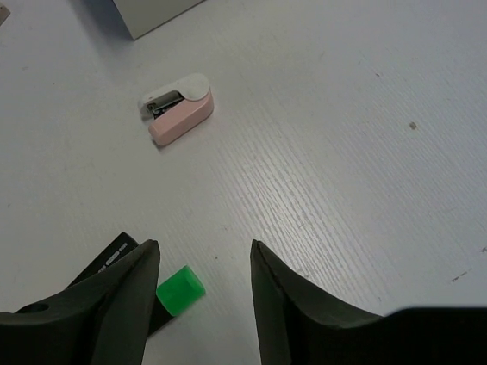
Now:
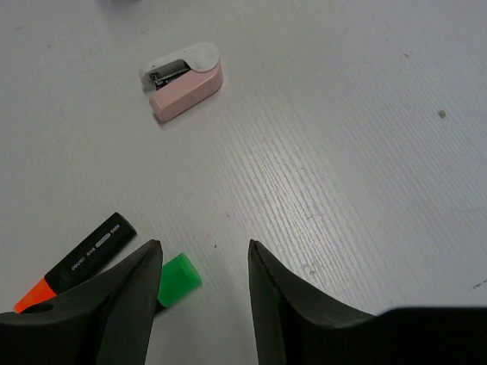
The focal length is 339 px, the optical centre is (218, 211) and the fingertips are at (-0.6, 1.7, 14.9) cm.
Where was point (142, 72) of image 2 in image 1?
[141, 103]
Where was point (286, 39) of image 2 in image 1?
[269, 66]
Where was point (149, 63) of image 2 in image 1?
[146, 95]
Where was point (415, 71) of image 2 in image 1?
[386, 88]
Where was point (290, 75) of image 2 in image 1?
[274, 98]
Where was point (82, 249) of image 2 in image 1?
[93, 267]
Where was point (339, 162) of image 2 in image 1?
[323, 174]
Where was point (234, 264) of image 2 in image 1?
[234, 273]
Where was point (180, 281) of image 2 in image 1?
[185, 291]
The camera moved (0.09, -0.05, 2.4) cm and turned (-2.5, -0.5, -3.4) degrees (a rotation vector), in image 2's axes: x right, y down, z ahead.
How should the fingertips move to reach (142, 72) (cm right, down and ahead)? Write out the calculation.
Match in image 1: (141, 103)
Lens distortion: small, but the shift is too small to rely on once the turn is undone
Depth by eye ≈ 26.5 cm
Right of the camera = (x - centre x) · depth / focal length = (142 - 218) · 26.5 / 339 = -5.9 cm
Down from the camera = (y - centre y) · depth / focal length = (72 - 211) · 26.5 / 339 = -10.9 cm
From the fingertips = (right, down, depth) - fingertips = (-5.9, -10.9, 26.5) - (-0.6, 1.7, 14.9) = (-5.3, -12.6, 11.6) cm
Between the fingers? no
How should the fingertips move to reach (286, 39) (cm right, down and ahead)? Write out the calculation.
Match in image 1: (269, 66)
Lens distortion: small, but the shift is too small to rely on once the turn is undone
Depth by eye ≈ 28.2 cm
Right of the camera ≈ 5.7 cm
Down from the camera ≈ -14.5 cm
From the fingertips = (right, down, depth) - fingertips = (5.7, -14.5, 28.2) - (-0.6, 1.7, 14.9) = (6.3, -16.2, 13.3) cm
Between the fingers? no
